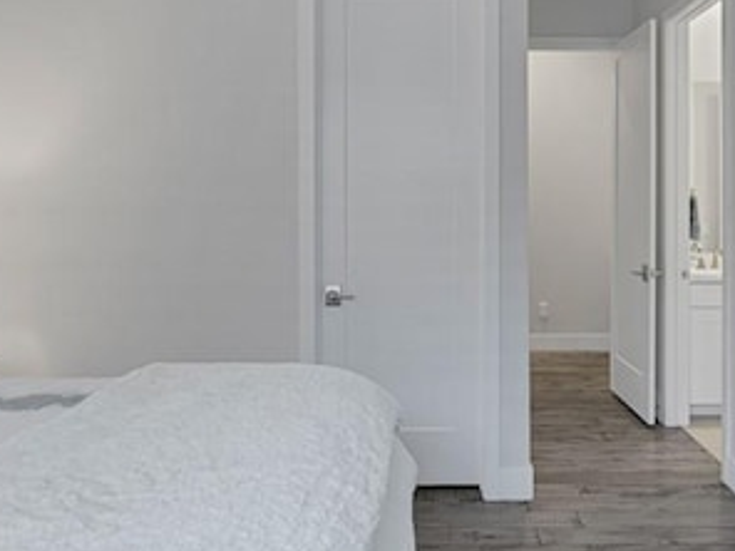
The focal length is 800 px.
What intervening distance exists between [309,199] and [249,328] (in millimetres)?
608

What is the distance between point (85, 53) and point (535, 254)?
4.22 metres

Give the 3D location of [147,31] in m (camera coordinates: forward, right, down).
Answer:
(3.43, -0.93, -1.05)

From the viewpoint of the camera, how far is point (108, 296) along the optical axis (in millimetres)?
3541

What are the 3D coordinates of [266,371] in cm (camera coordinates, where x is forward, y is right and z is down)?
(218, -26, 25)

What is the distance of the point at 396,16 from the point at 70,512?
8.80 ft

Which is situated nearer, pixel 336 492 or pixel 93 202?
pixel 336 492

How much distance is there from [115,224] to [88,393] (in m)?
1.39

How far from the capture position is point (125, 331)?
140 inches

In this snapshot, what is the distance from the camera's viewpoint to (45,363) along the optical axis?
11.8 ft

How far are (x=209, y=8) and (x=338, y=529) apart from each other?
8.95ft

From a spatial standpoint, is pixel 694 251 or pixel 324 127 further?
pixel 694 251

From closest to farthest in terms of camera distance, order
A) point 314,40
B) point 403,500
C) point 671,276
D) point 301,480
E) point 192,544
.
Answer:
point 192,544 < point 301,480 < point 403,500 < point 314,40 < point 671,276

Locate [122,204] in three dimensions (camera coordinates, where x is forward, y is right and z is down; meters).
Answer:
(3.50, -1.03, -0.31)

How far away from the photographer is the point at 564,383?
5606 mm

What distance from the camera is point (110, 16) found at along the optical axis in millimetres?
3430

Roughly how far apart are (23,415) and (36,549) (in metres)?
1.04

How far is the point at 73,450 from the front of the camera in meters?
1.51

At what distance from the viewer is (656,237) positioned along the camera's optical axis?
4313mm

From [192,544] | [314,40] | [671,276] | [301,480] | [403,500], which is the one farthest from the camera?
[671,276]

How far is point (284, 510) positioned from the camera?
1.23 metres

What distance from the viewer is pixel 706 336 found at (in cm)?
443

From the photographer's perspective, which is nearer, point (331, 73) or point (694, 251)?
point (331, 73)
